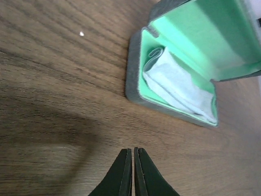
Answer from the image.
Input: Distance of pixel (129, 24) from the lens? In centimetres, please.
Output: 15.1 cm.
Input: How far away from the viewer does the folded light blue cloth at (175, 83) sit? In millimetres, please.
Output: 170 mm.
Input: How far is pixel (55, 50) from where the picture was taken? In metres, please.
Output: 0.098 m.
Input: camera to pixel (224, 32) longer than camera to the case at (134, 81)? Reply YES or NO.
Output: YES.
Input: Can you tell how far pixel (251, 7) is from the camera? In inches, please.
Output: 4.5 in.
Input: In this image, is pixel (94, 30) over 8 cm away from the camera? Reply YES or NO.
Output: YES.
